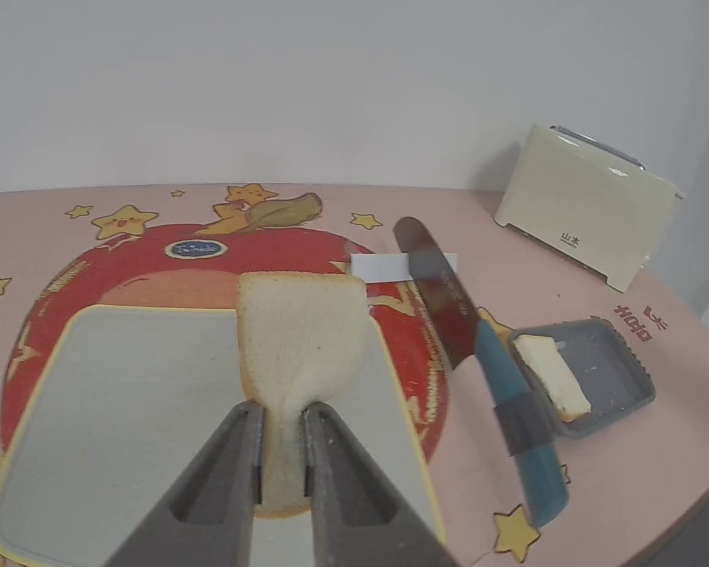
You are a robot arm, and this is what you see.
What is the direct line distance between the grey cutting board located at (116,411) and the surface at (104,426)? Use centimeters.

About 1.3 centimeters.

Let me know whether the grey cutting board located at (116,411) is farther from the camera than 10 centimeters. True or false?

True.

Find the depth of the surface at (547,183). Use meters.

About 0.414 meters.

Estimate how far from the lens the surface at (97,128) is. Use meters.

About 0.315 meters.

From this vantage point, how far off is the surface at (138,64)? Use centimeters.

About 28.5 centimeters.

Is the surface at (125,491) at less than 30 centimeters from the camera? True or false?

True.

